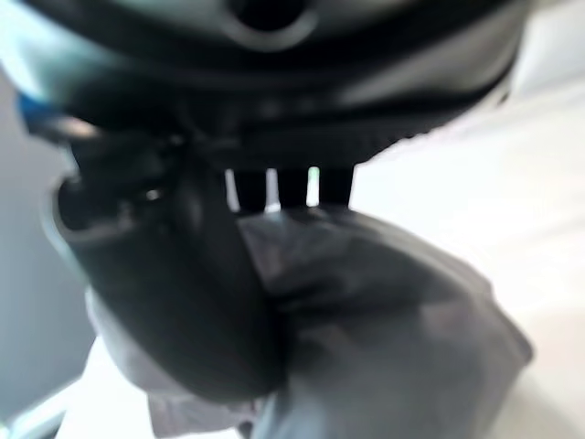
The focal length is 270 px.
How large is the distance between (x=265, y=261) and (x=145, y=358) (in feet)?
0.138

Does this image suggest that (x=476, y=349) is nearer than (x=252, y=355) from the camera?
No

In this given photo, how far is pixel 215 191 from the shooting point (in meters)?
0.064

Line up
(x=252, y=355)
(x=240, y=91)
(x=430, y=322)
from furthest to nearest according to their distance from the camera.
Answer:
(x=430, y=322), (x=252, y=355), (x=240, y=91)

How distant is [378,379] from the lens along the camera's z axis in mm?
91

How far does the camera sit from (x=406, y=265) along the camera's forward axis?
0.330ft

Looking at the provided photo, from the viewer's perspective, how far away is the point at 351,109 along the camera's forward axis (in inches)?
2.32

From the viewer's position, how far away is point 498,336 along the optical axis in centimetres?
11.0

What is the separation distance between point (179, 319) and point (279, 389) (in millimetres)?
48

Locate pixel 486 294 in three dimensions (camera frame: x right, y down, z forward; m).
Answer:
(0.093, 0.031, 0.130)

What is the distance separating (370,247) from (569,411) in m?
0.141

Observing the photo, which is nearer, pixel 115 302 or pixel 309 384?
pixel 115 302

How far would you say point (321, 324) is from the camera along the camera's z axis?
0.095 meters

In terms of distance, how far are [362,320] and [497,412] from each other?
69 mm

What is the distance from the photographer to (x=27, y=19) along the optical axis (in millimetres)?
43

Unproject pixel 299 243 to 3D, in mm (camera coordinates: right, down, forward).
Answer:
(3, 5, 95)

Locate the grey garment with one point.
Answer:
(384, 311)

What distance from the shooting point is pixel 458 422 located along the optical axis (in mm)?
95
